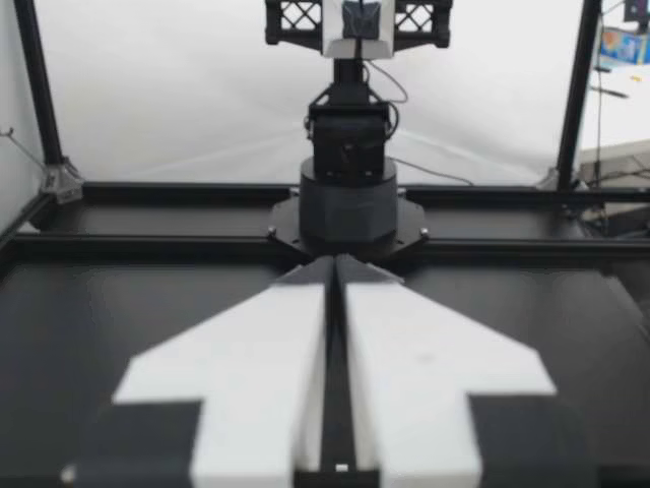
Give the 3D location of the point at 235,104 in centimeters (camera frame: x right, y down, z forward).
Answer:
(-17.7, -22.0, 104.5)

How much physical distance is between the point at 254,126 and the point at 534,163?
45.0 cm

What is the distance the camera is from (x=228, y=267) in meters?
0.764

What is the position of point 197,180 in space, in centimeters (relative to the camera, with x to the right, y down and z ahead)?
(-24.6, -10.0, 108.0)

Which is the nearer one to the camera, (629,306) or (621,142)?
(629,306)

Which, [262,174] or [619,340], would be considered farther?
[262,174]

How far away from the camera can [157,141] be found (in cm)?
105.0

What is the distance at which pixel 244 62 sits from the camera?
101.4 centimetres

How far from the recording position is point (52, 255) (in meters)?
0.793

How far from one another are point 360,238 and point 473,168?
343 mm

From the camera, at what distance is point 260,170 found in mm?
1097

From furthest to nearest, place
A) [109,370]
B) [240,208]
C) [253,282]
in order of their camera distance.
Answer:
[240,208], [253,282], [109,370]

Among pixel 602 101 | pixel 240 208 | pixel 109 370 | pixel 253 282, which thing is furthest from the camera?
pixel 602 101

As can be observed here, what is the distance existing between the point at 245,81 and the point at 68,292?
0.463 meters

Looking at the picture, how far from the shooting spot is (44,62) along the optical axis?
0.906m

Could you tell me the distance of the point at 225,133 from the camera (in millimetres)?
1065

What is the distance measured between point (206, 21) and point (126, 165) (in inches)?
10.44

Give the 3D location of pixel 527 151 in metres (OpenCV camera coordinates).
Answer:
(0.273, -0.133, 0.971)

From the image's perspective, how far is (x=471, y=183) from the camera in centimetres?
100.1

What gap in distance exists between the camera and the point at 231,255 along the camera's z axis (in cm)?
79.0

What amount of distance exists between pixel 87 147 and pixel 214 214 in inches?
10.90

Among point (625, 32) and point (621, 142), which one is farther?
point (625, 32)

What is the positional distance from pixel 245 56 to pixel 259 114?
0.096 meters
